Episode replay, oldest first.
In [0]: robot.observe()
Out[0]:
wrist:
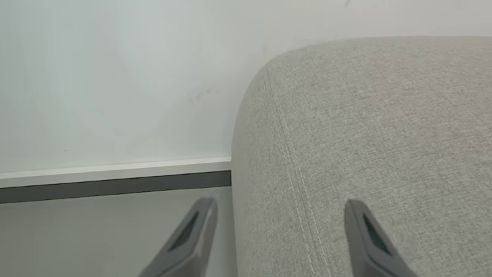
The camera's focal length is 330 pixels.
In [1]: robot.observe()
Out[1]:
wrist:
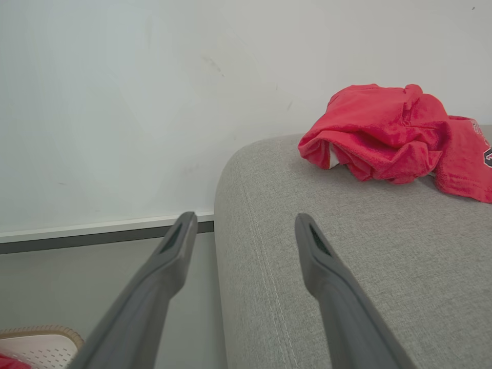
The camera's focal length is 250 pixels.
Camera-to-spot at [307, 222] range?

9.8 cm

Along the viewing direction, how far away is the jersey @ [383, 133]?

25.5 cm

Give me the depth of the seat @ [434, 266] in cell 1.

19.0 cm

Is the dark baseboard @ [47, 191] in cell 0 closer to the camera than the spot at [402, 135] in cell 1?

nope

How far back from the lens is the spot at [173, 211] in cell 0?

62.3 cm

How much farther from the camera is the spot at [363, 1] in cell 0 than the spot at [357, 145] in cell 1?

22.8 cm

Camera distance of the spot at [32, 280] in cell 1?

57.2 cm

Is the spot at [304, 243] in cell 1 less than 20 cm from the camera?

yep

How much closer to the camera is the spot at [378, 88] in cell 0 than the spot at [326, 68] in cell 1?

26.9 cm

